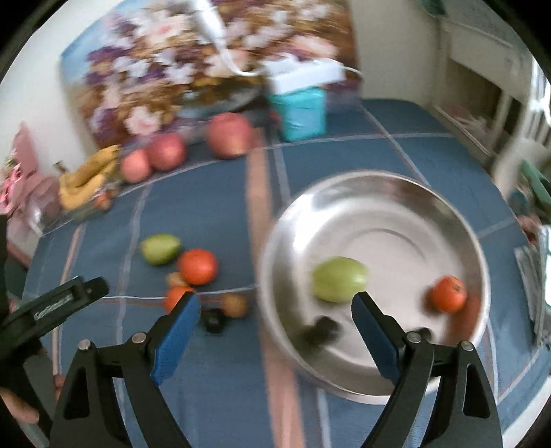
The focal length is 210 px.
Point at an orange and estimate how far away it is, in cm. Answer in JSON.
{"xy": [198, 265], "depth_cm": 20.1}
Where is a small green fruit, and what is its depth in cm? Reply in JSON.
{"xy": [161, 247], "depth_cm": 22.3}
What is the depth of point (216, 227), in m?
0.25
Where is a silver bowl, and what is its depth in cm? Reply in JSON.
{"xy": [381, 220], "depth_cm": 22.2}
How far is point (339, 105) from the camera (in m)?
0.34
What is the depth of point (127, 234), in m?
0.28
